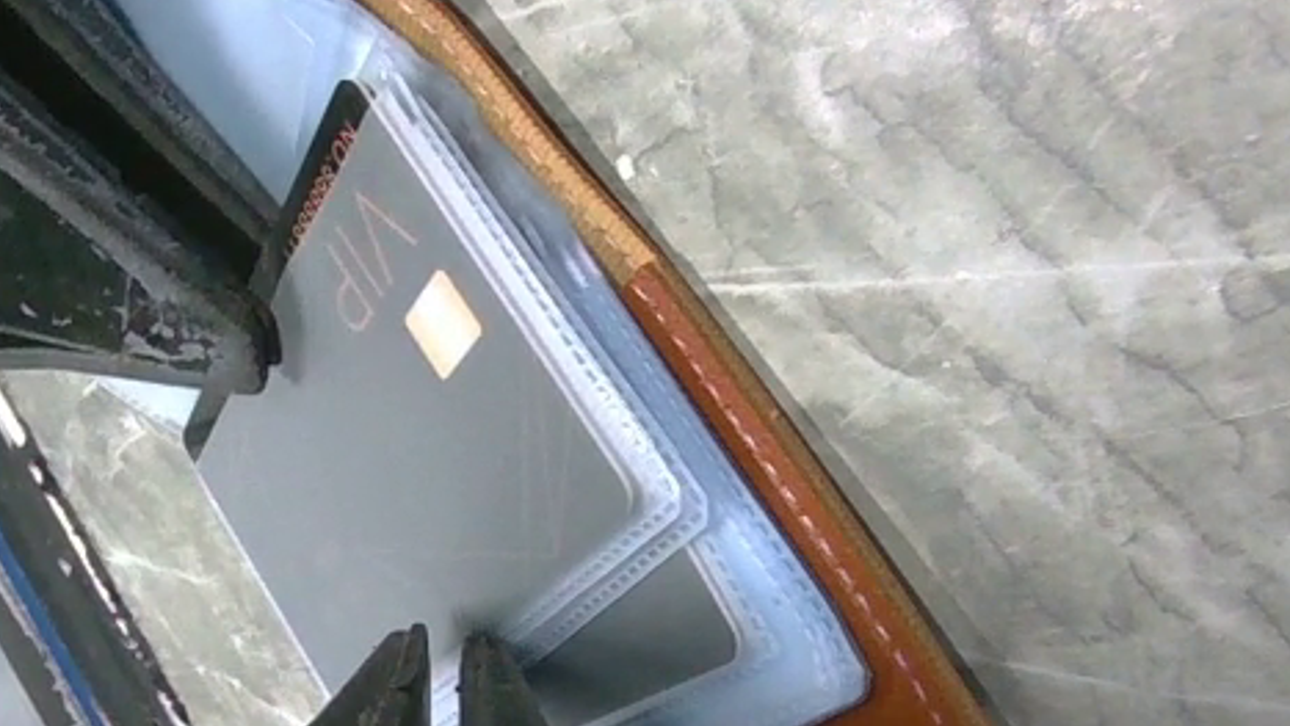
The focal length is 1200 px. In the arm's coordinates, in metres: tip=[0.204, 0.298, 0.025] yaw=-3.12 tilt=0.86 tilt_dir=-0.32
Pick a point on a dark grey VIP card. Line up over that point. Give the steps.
Dark grey VIP card: pixel (421, 489)
Where the gripper would land: (528, 604)
Error right in the image ≈ -0.010 m
Error up in the image ≈ 0.018 m
Image right, in the arm's axes = (cos(yaw), sin(yaw)) = (cos(-3.12), sin(-3.12)) = (-1.000, -0.022)
Image up, in the arm's axes = (-sin(yaw), cos(yaw)) = (0.022, -1.000)
Move = error right * image right + error up * image up = -0.010 * (-1.000, -0.022) + 0.018 * (0.022, -1.000) = (0.010, -0.018) m
Goal = tip + move = (0.204, 0.298) + (0.010, -0.018) = (0.214, 0.280) m
Length of the move = sqrt(0.010^2 + (-0.018)^2) = 0.021 m
Lined up already (within 0.02 m)? 0.021 >= 0.02, so no
